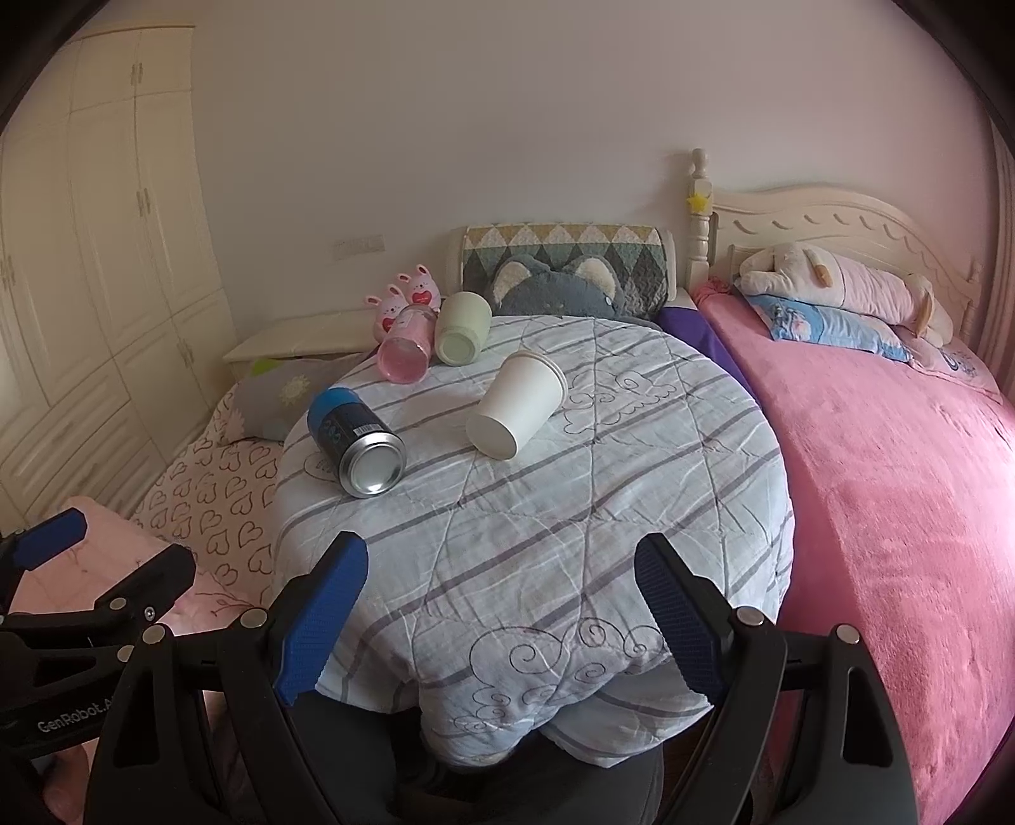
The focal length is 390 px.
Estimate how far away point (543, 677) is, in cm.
22.0
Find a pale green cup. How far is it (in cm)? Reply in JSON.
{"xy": [463, 322], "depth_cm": 49.8}
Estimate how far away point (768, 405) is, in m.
0.665
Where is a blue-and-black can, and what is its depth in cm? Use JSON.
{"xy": [368, 454], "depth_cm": 30.8}
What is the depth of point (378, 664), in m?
0.298
